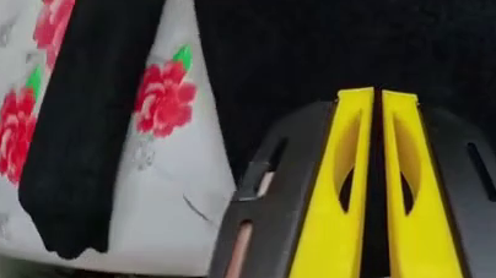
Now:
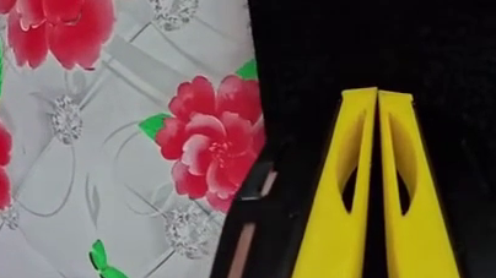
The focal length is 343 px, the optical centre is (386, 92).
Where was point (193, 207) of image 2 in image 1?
[145, 138]
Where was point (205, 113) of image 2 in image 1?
[155, 81]
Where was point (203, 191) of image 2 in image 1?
[151, 127]
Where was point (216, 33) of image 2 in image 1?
[163, 38]
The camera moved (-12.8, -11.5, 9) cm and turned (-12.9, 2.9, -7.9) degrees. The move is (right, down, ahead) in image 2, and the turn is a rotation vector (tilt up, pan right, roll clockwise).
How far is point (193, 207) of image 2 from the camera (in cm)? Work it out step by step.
Same point in image 1: (145, 138)
Lens distortion: too large to triangulate
Estimated depth ≈ 17.0 cm
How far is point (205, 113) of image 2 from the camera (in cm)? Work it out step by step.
Same point in image 1: (155, 81)
Lens distortion: too large to triangulate
Estimated depth ≈ 17.2 cm
